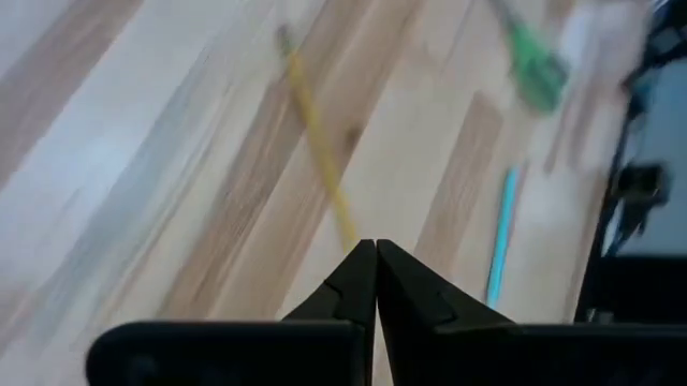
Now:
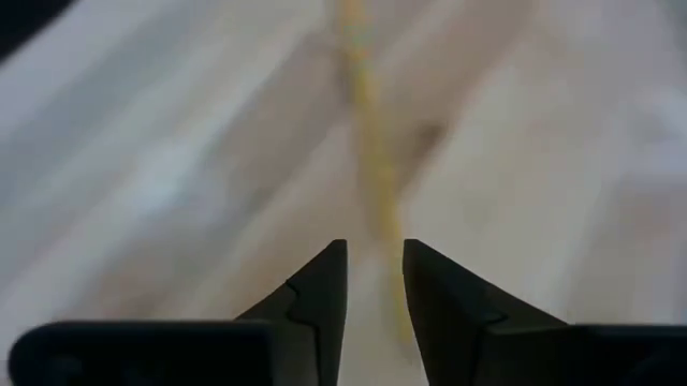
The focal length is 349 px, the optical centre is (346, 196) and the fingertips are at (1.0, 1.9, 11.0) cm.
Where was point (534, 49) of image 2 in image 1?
[409, 66]
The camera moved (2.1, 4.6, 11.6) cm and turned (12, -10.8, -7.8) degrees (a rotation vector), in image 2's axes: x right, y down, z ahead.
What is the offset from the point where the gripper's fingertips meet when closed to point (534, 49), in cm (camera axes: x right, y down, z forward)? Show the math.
Same point in image 1: (409, 66)
Lens distortion: small
Without the rotation = (409, 66) rotated by (-12, 10.8, 7.8) degrees = (488, 153)
Shift in y = 153 − 49 = 104 px
Pixels from centre = 153 − 196 = -43 px
Depth = (focal length × move down − pixels from centre × move ahead) ÷ shift = (349 × 4.6 − (-43) × 11.6) ÷ 104 = (1605.4 − (-498.8)) ÷ 104 = 2104.2 ÷ 104 = 20.2 cm
Right of the camera ≈ 11.0 cm
Down from the camera ≈ -8.7 cm
From the fingertips = (right, down, depth) − fingertips = (11.0, -8.7, 20.2) − (1.0, 1.9, 11.0) = (10.0, -10.6, 9.2) cm
Between the fingers? no
